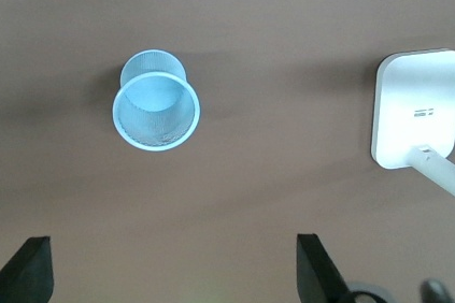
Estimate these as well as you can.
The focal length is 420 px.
the pale blue cup @ (157, 112) approach depth from the jaw tips: 364 mm.
the pale blue cup @ (157, 112) horizontal offset from tool tip: Left: 41 mm.
